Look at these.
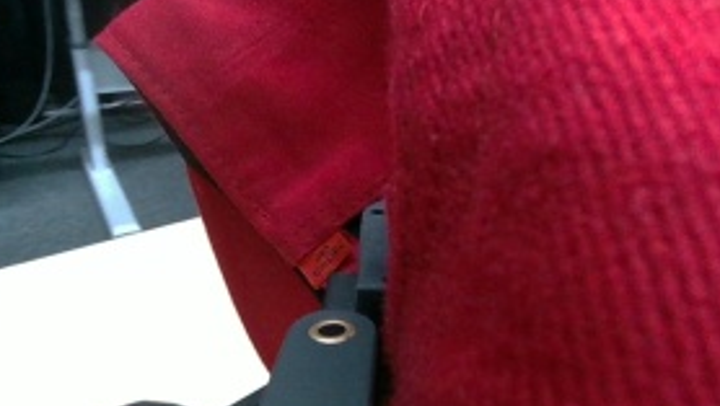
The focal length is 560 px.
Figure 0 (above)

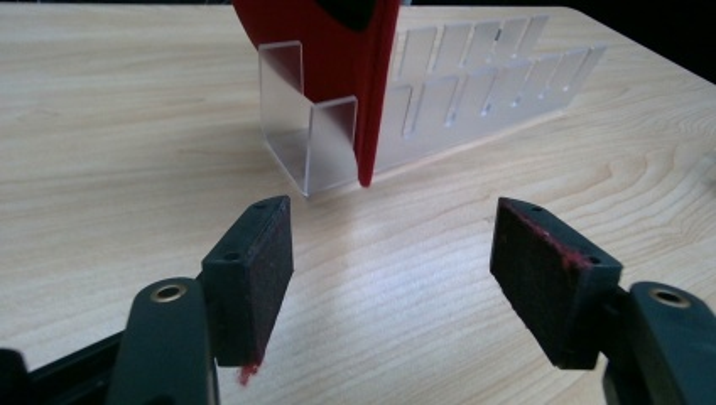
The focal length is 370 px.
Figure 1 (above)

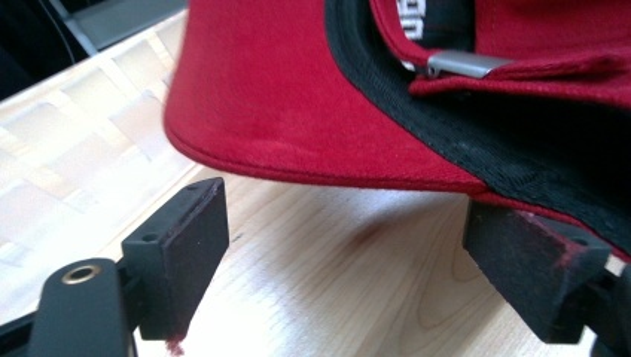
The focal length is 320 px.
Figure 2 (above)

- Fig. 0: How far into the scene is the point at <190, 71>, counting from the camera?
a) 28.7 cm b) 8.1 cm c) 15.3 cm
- c)
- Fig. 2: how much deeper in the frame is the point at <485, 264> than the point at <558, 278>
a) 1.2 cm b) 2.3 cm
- b)
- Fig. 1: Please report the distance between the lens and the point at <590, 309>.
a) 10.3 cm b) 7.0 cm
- b)
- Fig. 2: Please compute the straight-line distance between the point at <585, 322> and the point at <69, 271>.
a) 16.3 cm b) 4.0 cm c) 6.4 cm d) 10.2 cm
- d)
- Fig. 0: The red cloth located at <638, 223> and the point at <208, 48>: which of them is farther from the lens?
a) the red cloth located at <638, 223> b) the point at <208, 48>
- b)
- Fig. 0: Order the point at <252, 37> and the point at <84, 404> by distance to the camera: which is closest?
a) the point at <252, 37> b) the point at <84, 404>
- a)
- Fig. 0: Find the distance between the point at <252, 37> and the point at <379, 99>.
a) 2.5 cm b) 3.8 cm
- b)
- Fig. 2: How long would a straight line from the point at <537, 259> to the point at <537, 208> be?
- 1.3 cm
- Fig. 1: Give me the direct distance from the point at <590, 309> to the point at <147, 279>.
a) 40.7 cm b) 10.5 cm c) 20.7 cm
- c)
